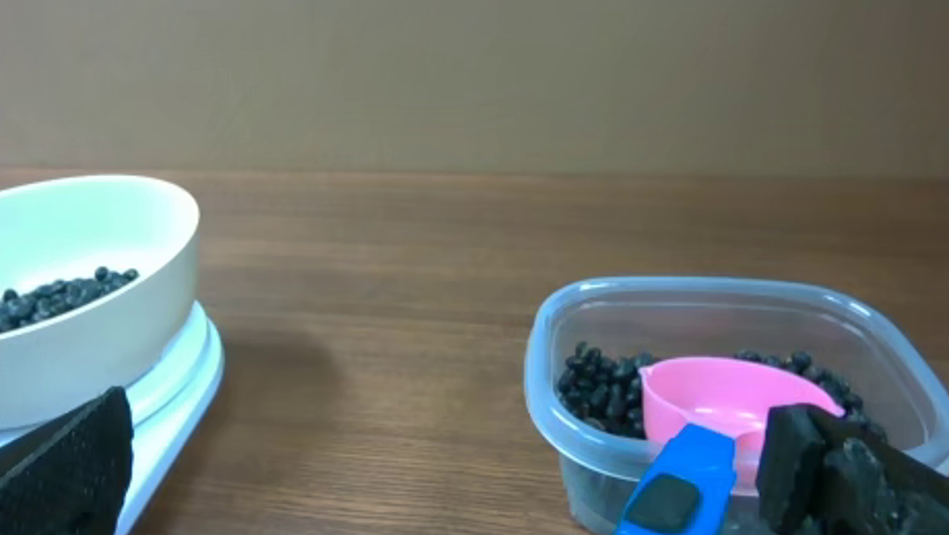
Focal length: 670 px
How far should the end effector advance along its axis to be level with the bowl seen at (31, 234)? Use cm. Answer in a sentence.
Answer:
For the fingertips to be even with the bowl seen at (31, 234), the arm must advance 27.5 cm.
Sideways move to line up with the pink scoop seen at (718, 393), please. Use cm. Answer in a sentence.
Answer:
The lateral move that lines the hand up with the pink scoop seen at (718, 393) is 11.7 cm right.
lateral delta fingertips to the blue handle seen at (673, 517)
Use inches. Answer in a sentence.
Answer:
Centering the tool tip on the blue handle seen at (673, 517) calls for a sideways translation of 2.4 in right.
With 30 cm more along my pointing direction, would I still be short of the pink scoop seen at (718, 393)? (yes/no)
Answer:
No
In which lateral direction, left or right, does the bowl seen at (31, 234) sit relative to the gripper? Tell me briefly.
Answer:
The bowl seen at (31, 234) lies to the gripper's left.
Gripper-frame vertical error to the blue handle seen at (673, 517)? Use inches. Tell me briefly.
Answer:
It's 3.5 in down.
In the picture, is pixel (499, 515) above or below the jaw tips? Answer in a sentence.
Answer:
In the picture, pixel (499, 515) is below the jaw tips.
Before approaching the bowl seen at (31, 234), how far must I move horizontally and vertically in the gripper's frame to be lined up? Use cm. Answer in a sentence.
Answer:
It's 25.5 cm left and 11.7 cm down in the gripper's frame.
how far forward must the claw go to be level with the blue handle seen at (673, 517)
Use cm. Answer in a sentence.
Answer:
The blue handle seen at (673, 517) lies ahead of the gripper tips, along the gripper axis, by 5.9 cm.
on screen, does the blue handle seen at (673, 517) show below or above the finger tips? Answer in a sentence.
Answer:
The blue handle seen at (673, 517) appears below the finger tips in the photo.
